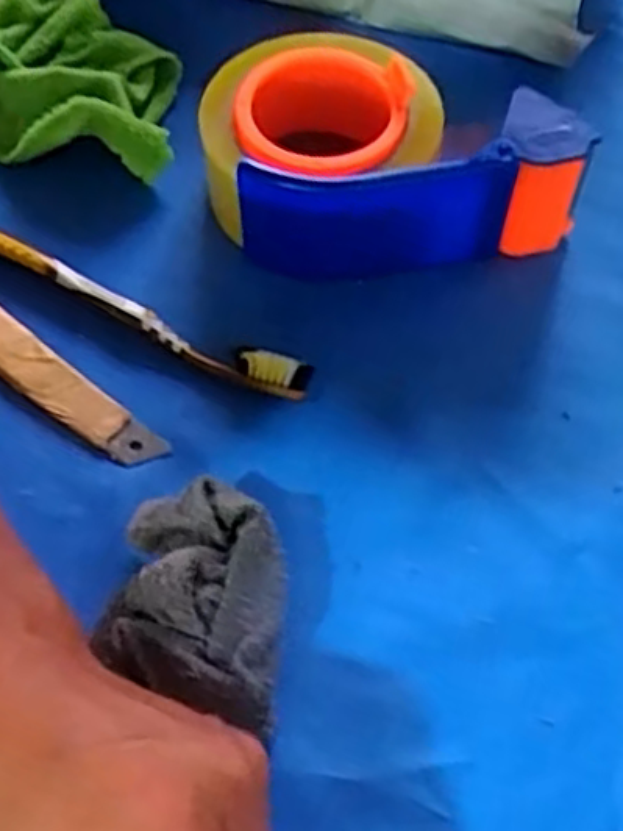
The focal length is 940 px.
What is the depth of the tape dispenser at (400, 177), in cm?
41.9
